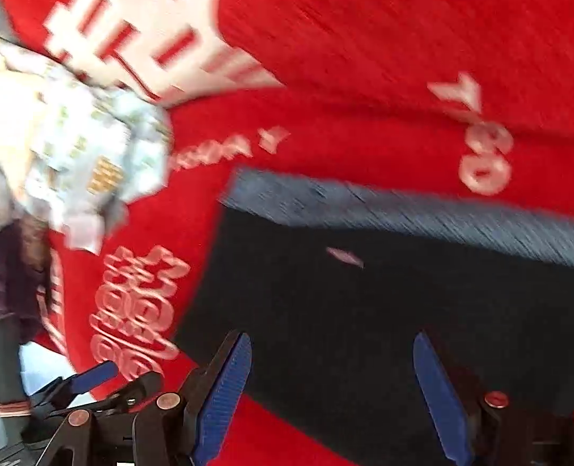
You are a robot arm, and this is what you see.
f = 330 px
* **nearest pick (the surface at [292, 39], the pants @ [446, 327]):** The pants @ [446, 327]
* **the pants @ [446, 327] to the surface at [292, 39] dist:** 23.1 cm
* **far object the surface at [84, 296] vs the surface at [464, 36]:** The surface at [84, 296]
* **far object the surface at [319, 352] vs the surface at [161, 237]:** The surface at [161, 237]
